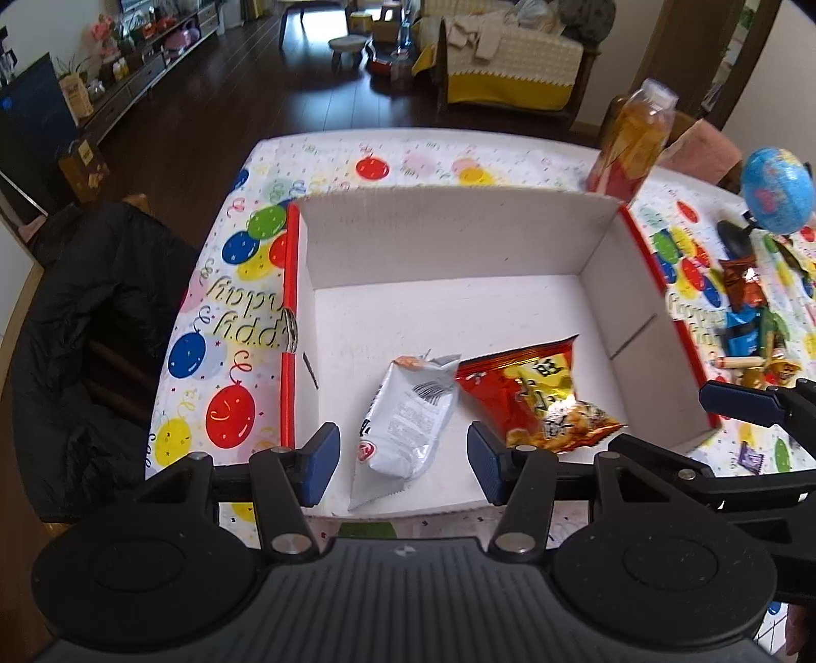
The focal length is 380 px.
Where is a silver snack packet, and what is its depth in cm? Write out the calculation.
Location: (409, 417)
Edges: (373, 500), (432, 359)
Size in pixels = sqrt((432 - 373)^2 + (500 - 359)^2) = 153 px
Actual size ≈ 10.8 cm
Depth = focal length * actual size / size in pixels = 380 * 10.8 / 153 = 26.8 cm
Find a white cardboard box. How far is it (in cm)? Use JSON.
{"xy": [458, 239], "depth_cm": 31.1}
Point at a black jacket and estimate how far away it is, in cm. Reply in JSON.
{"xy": [76, 327], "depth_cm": 31.7}
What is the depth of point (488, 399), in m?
0.271
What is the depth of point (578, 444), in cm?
23.9
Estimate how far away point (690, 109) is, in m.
1.651
